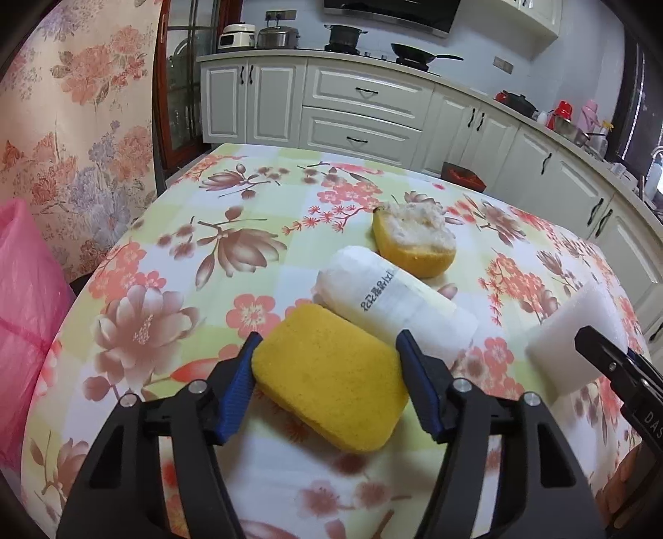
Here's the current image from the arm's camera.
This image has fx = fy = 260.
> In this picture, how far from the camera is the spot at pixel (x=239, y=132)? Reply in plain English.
It's about 1481 millimetres away.
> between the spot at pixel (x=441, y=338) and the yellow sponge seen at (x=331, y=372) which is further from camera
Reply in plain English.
It would be the spot at pixel (x=441, y=338).
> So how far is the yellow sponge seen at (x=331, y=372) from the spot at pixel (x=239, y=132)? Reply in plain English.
My estimate is 1814 millimetres.
